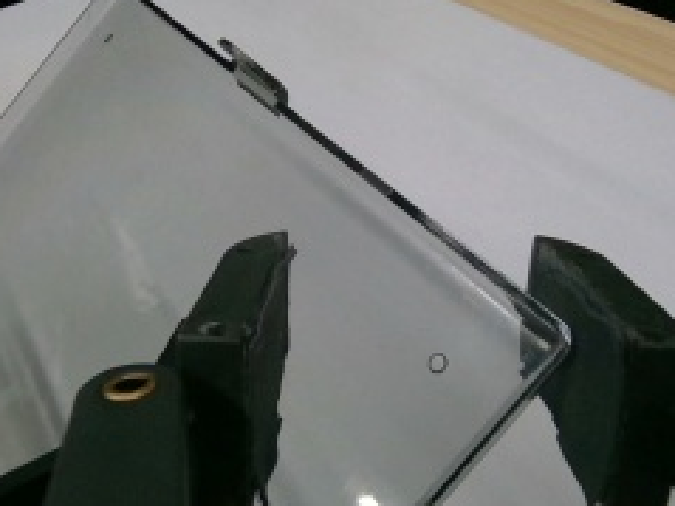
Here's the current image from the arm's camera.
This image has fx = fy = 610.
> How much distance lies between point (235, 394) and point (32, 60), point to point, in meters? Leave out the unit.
0.383
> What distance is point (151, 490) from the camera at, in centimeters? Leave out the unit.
5.5
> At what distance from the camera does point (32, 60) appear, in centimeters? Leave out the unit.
38.3
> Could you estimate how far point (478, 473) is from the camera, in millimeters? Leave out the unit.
172
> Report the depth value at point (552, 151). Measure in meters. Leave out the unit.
0.268
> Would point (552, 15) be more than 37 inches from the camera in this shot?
No
